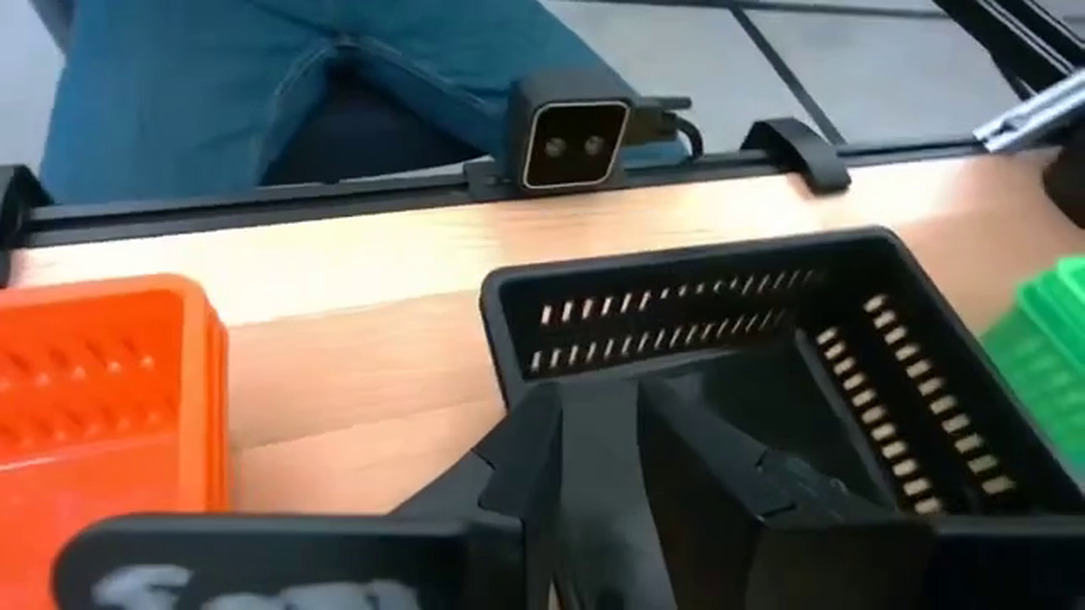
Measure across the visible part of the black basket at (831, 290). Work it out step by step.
Actual size ≈ 15.7 cm
Edge pixels: (510, 268), (1015, 401)
Size in pixels = √((1015 − 510)² + (401 − 268)²) = 522 px
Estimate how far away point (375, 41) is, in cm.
61.1
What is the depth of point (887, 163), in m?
0.33
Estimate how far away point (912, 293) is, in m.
0.19
